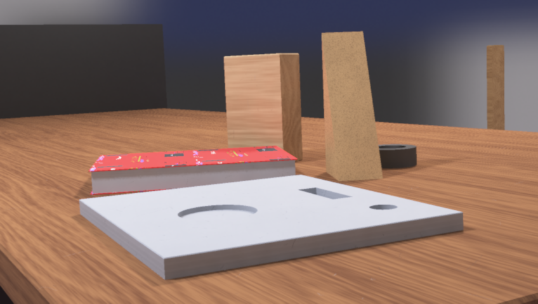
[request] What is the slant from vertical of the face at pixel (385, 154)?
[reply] 0 degrees
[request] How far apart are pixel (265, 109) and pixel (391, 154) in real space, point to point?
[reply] 15.3 centimetres
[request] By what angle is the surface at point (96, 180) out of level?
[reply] 90 degrees
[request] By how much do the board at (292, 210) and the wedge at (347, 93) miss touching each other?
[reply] 4.5 centimetres
